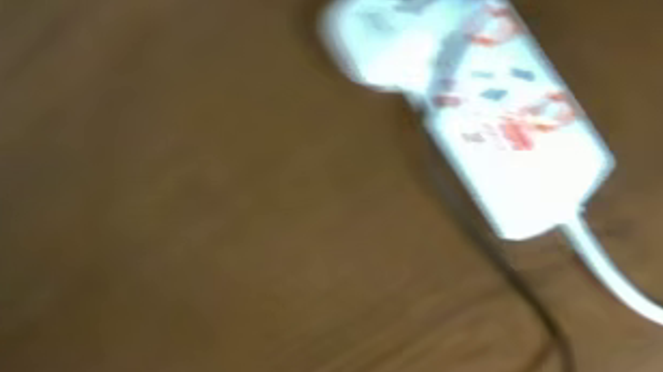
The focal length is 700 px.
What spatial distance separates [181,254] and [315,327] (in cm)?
9.7

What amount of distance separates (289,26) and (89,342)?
0.780 ft

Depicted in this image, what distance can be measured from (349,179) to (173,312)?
14.1cm

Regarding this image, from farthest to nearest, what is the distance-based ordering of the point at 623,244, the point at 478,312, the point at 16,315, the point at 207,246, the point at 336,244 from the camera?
the point at 16,315
the point at 207,246
the point at 336,244
the point at 478,312
the point at 623,244

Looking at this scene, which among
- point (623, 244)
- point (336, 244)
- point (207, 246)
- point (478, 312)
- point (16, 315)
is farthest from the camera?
point (16, 315)

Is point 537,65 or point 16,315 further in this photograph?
point 16,315

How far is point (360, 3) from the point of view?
14.58 inches

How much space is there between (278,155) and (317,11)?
0.283 ft

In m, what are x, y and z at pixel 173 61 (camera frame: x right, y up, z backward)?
(-0.096, 0.076, -0.448)

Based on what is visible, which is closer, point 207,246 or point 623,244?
point 623,244

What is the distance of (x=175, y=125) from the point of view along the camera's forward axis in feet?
1.460

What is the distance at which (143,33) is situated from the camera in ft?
1.499

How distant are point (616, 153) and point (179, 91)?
26.0cm

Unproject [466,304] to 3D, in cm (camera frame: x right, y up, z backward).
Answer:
(7.4, -6.5, -37.5)

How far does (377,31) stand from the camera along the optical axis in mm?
370

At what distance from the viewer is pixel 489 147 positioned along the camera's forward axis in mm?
351

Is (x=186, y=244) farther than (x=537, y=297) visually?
Yes

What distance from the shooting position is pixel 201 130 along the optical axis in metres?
0.439

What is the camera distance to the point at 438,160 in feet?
1.266

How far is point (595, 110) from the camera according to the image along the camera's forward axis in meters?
0.358

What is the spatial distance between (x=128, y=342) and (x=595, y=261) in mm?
289

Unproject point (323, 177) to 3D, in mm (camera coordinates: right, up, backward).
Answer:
(-3, 4, -408)

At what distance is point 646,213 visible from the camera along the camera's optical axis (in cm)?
34.6
